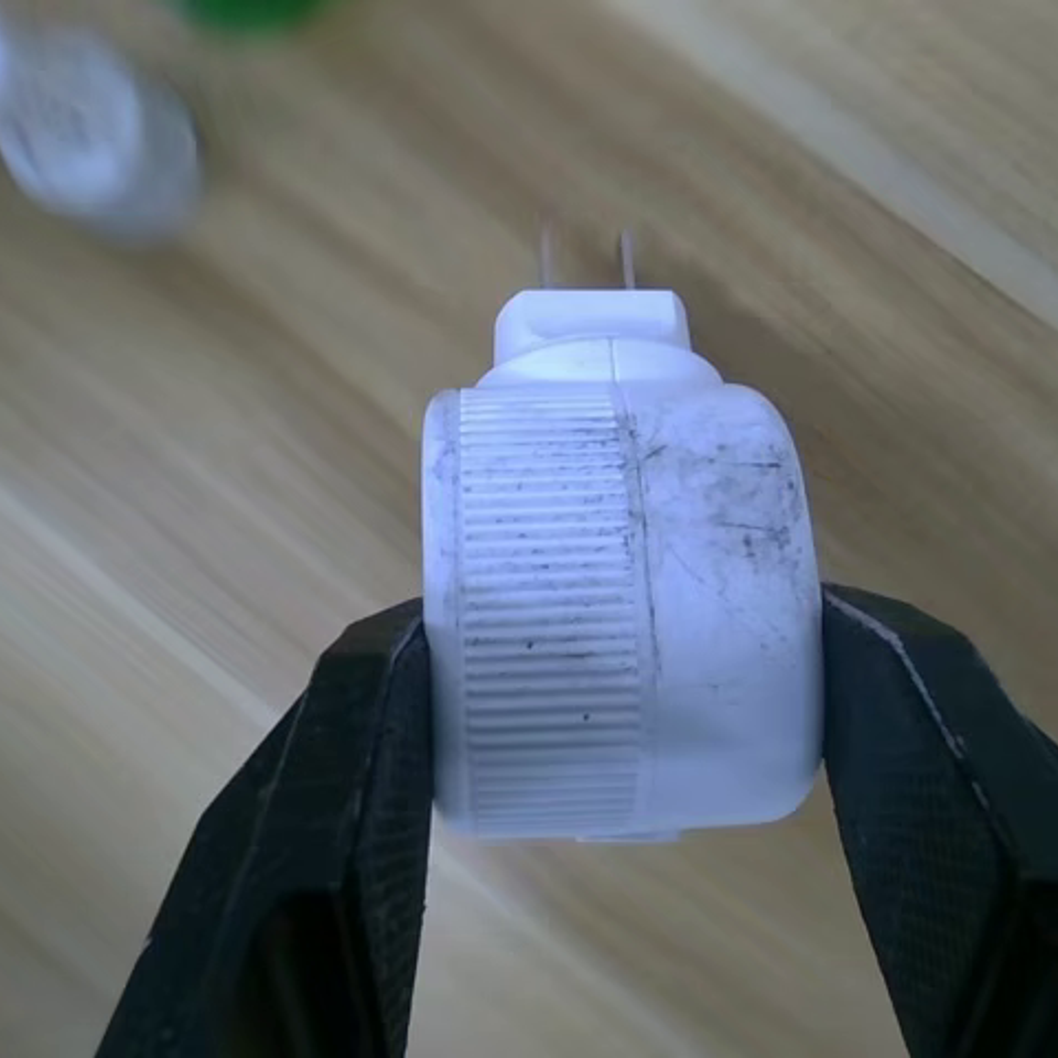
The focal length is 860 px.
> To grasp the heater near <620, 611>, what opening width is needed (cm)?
To fit around the heater near <620, 611>, the fingers should spread 4.0 cm.
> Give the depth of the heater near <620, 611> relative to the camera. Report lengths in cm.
The heater near <620, 611> appears at a camera distance of 8.6 cm.
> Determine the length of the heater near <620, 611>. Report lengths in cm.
The actual length of the heater near <620, 611> is close to 6.7 cm.
